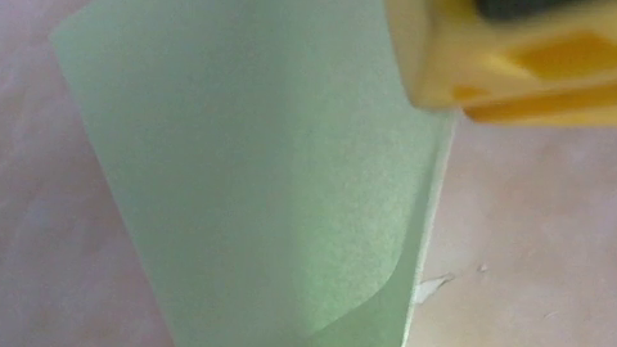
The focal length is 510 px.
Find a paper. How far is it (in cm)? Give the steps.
Location: (270, 161)
Endpoints: (122, 213), (417, 110)
Size in pixels = sqrt((417 - 122)**2 + (213 - 110)**2) = 312 px
Real size ~ 7.6 cm
Depth = focal length * real size / size in pixels = 510 * 7.6 / 312 = 12.4 cm
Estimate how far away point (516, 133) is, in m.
0.118
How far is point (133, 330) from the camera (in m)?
0.118
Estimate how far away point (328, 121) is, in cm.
12.1
